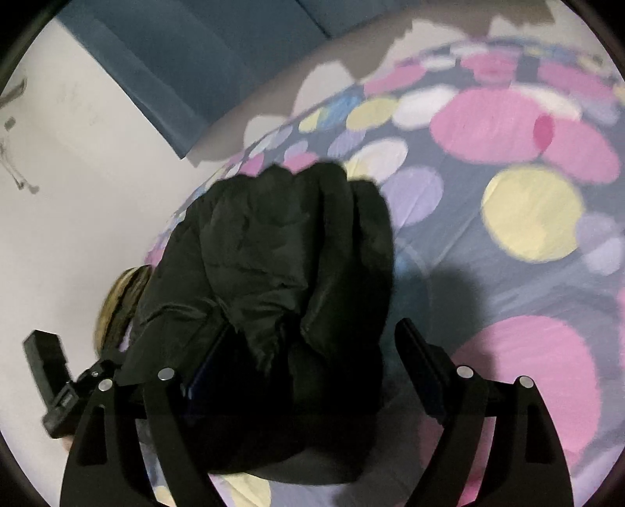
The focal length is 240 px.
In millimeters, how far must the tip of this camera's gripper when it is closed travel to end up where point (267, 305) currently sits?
35

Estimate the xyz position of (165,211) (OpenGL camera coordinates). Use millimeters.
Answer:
(-784, 266, -1058)

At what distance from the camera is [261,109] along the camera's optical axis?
2.198ft

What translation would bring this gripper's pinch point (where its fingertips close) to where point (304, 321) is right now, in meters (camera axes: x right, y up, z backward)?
(-0.008, 0.003, -0.005)

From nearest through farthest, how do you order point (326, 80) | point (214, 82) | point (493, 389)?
point (493, 389)
point (214, 82)
point (326, 80)

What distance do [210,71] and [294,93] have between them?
0.279m

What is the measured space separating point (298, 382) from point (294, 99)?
0.790 meters

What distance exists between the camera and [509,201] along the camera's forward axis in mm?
137

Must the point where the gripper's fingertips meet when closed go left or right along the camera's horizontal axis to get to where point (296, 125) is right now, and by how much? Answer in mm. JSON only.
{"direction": "left", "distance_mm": 46}

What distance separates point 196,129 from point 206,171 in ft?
0.856

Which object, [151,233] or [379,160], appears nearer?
[379,160]

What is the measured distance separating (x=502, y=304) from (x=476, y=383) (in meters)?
0.076

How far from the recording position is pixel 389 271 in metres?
0.169

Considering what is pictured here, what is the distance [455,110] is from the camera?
22.7cm

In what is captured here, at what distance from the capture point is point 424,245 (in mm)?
168

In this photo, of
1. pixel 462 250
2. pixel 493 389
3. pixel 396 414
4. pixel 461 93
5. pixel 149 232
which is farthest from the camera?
pixel 149 232

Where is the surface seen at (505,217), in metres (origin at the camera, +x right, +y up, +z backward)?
(0.140, 0.034, -0.134)

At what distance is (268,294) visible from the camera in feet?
0.483

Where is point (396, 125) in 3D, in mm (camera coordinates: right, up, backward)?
(114, 193, -285)

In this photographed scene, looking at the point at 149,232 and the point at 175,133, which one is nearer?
the point at 175,133

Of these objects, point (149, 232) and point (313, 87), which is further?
point (149, 232)

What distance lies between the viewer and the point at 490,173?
0.160m

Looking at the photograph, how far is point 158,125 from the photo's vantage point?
0.628 m

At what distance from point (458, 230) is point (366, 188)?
0.097 metres

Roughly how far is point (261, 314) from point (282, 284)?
2.3cm

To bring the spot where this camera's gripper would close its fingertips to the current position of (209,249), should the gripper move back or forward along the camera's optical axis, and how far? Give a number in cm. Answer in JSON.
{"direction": "forward", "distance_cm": 5.0}

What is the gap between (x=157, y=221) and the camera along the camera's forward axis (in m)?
1.117
